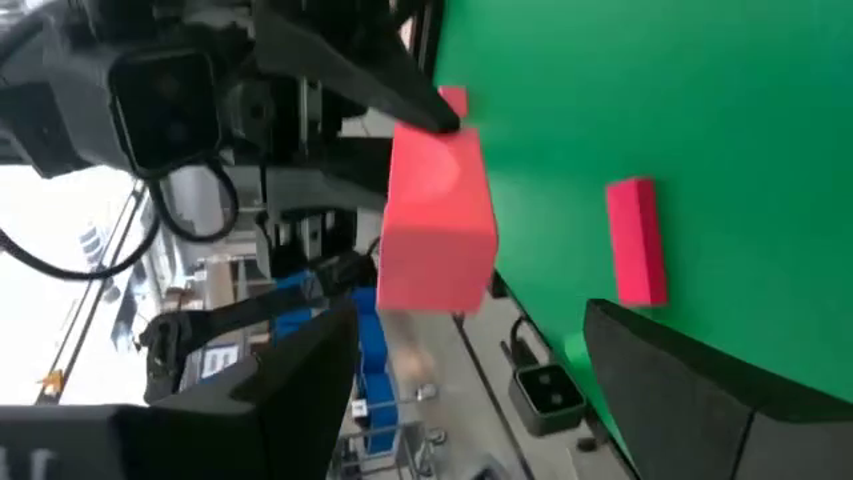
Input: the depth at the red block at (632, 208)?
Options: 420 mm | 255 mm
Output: 255 mm
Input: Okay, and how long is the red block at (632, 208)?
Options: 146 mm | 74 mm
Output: 74 mm
